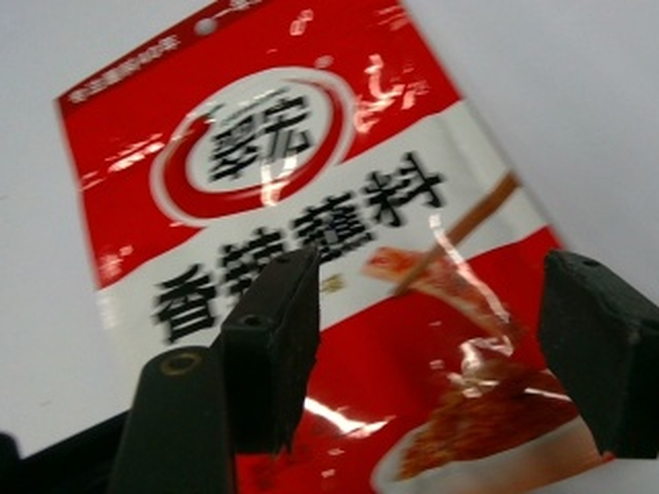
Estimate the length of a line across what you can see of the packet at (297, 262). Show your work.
Real size ≈ 16.4 cm
Edges: (98, 304), (536, 212)
Size in pixels = √((536 - 98)² + (304 - 212)²) = 448 px
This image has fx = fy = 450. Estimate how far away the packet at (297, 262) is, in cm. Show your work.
Distance = focal length · real size / size in pixels = 450 · 16.4 / 448 = 16.5 cm
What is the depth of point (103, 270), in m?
0.17
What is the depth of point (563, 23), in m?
0.18
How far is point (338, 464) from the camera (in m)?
0.13
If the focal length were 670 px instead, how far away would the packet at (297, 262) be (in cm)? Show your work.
Distance = focal length · real size / size in pixels = 670 · 16.4 / 448 = 24.5 cm
